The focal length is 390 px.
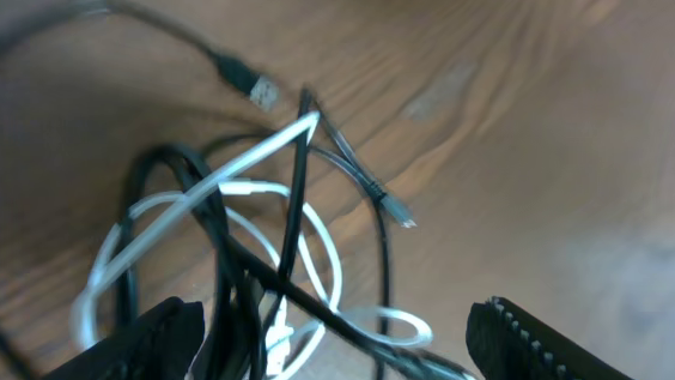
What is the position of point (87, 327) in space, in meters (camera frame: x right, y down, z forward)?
(-0.109, 0.060, 0.169)

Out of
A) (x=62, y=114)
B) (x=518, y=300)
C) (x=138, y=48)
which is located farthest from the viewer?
(x=518, y=300)

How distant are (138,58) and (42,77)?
4.4cm

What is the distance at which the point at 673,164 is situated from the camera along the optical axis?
0.40 metres

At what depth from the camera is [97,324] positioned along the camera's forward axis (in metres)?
0.17

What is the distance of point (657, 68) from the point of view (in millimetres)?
436

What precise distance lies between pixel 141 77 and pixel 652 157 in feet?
1.51

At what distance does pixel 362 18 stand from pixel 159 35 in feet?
0.45

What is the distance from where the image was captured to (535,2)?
1.205 ft

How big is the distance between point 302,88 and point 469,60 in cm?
15.1

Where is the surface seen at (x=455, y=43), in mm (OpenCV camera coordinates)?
(94, -117, 308)

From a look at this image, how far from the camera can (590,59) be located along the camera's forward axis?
0.38 metres

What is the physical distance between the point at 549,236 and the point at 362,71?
0.629 feet

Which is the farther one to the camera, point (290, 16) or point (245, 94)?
point (290, 16)

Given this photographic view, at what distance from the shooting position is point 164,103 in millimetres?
204

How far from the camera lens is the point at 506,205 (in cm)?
28.9

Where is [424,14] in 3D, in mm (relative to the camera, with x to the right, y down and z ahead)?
(68, -137, 300)

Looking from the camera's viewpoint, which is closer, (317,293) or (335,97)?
(317,293)

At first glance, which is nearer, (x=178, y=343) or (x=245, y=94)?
(x=178, y=343)

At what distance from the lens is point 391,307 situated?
0.23 metres

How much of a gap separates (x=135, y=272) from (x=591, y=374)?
18.0 centimetres

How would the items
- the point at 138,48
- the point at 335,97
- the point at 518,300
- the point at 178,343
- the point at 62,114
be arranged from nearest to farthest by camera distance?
the point at 178,343 < the point at 62,114 < the point at 138,48 < the point at 335,97 < the point at 518,300

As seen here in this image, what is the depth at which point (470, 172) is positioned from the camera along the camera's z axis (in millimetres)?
281
